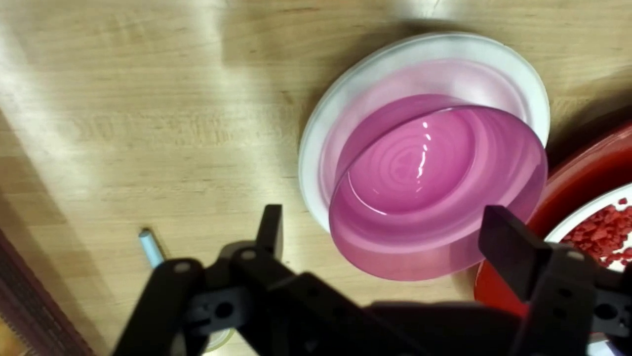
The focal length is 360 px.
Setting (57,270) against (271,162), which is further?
(57,270)

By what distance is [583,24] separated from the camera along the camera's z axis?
0.668 feet

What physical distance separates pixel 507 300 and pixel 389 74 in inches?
9.51

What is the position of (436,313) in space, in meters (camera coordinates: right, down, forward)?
(0.030, 0.034, 0.091)

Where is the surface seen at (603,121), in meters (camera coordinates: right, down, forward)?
(0.194, -0.038, 0.244)

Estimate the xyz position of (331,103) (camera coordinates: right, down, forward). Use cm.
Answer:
(0.8, -4.0, 19.6)

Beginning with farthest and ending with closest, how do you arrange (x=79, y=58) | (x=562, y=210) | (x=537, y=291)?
(x=562, y=210), (x=79, y=58), (x=537, y=291)

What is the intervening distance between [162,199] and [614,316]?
0.760 ft

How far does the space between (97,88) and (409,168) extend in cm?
18.6

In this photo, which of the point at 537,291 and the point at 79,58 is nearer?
the point at 537,291

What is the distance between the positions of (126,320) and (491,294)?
12.04 inches

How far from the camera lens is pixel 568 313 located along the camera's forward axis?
0.08m

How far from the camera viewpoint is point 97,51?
0.596ft

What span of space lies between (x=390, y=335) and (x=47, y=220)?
0.25m

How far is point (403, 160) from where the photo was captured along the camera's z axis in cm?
22.9

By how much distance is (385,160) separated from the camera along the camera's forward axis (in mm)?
228

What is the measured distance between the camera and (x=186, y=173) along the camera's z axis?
22.8 centimetres

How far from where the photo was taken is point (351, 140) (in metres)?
0.20

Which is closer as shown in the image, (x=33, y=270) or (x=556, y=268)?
(x=556, y=268)

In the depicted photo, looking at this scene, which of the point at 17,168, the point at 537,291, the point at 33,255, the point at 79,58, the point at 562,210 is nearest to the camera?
the point at 537,291

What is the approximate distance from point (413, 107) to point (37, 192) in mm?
230

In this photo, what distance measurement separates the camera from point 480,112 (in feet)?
0.67

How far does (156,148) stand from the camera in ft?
0.71
